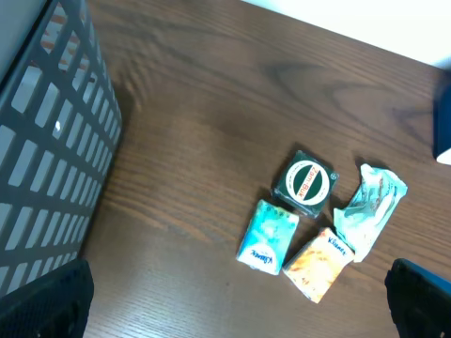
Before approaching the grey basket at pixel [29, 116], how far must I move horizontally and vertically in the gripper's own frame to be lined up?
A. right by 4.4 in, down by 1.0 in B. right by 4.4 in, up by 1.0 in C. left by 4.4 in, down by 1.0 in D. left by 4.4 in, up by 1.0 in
D

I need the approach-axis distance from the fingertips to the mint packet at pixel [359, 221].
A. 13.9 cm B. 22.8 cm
B

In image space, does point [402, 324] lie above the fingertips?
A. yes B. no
B

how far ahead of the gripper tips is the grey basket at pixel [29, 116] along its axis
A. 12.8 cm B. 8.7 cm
B

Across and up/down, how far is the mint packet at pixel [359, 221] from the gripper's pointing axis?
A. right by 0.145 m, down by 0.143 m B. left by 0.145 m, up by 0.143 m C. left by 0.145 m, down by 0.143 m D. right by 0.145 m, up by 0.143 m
A

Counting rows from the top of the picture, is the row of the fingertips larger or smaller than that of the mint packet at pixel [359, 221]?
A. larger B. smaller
A

